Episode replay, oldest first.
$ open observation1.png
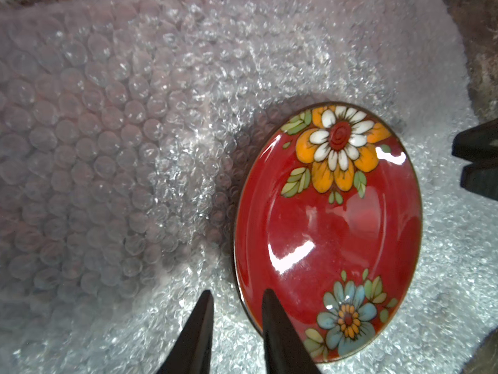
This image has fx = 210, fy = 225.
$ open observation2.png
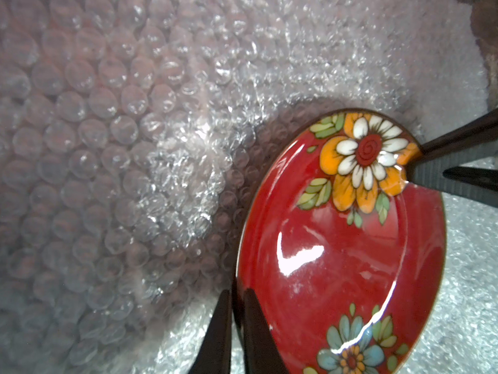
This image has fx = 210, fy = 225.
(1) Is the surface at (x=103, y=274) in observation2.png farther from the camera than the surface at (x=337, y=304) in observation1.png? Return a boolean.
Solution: false
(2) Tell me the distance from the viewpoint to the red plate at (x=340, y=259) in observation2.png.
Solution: about 13.6 cm
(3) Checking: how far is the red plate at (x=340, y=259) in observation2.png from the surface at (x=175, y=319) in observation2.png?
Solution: about 10.1 cm
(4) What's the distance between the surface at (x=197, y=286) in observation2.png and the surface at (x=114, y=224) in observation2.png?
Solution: about 4.9 cm
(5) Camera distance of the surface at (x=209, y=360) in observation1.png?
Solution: about 8.7 cm
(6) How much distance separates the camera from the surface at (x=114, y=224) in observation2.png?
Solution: about 8.9 cm
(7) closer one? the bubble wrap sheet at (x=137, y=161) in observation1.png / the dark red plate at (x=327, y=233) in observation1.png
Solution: the bubble wrap sheet
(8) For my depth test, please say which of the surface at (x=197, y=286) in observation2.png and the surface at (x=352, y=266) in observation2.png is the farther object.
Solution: the surface at (x=352, y=266) in observation2.png
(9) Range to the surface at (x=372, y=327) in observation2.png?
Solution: about 14.4 cm
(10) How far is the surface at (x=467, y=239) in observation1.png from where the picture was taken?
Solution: about 24.2 cm
